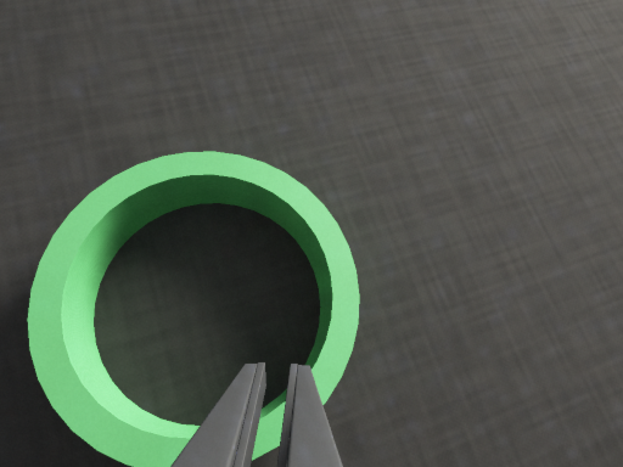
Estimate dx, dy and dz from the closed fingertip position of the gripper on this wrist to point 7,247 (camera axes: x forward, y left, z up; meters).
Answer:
(0.048, 0.095, 0.026)

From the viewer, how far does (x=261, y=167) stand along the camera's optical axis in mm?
133

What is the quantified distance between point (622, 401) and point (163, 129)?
0.658 feet

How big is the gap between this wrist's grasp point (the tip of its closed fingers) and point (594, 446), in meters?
0.128

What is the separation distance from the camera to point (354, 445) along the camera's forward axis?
13.3 centimetres

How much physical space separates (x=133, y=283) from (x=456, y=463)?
125 millimetres

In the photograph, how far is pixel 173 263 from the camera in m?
0.143

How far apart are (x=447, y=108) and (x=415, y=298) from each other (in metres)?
0.088

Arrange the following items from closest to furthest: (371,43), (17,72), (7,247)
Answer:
1. (7,247)
2. (17,72)
3. (371,43)

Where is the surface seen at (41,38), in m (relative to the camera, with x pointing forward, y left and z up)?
(0.164, 0.109, 0.079)

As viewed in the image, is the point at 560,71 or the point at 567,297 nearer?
the point at 567,297

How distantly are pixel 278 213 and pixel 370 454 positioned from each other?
0.086 m

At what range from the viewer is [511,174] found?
0.174 metres

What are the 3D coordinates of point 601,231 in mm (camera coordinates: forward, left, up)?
(171, -122, 1)

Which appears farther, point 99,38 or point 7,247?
point 99,38

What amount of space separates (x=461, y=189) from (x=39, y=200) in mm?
160

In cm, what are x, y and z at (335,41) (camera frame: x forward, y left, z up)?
(18.3, -1.1, 8.7)

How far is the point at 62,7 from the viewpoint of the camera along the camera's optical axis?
0.169m

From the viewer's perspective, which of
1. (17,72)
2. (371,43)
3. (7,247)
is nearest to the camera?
(7,247)

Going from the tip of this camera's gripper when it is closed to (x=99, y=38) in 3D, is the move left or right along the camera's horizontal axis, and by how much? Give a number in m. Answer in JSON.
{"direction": "left", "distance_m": 0.080}

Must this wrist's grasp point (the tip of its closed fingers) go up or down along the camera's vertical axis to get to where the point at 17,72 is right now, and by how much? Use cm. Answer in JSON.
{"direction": "up", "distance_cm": 9.3}

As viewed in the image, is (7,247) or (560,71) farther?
(560,71)

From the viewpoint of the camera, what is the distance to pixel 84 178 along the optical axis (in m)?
0.148

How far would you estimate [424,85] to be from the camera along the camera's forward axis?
18.3 cm

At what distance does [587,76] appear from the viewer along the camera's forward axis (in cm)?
19.8

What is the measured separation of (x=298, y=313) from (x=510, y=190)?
0.341 ft

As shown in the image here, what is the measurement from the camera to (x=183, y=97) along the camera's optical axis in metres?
0.164
